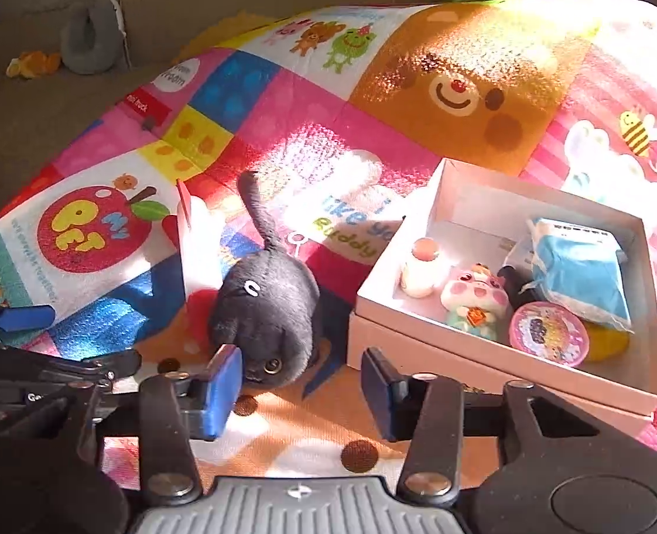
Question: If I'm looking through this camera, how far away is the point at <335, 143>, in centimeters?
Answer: About 45.9 centimeters from the camera.

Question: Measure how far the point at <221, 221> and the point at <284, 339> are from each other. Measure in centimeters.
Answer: That's roughly 21.8 centimeters.

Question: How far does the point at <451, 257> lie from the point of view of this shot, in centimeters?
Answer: About 37.5 centimeters.

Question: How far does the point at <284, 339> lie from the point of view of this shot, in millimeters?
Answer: Looks like 245 millimeters.

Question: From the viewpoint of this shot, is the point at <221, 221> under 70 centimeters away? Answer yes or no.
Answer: Yes

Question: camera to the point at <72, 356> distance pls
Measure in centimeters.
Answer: Roughly 29.2 centimeters from the viewpoint.

